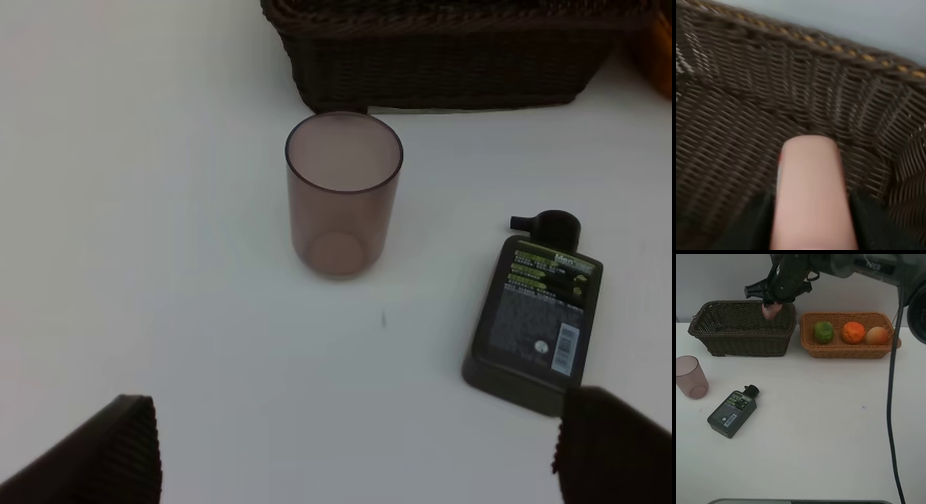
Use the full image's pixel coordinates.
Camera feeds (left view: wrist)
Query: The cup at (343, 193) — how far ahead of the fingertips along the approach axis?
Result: 23.6 cm in the pointing direction.
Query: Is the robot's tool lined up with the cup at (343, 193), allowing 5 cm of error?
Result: yes
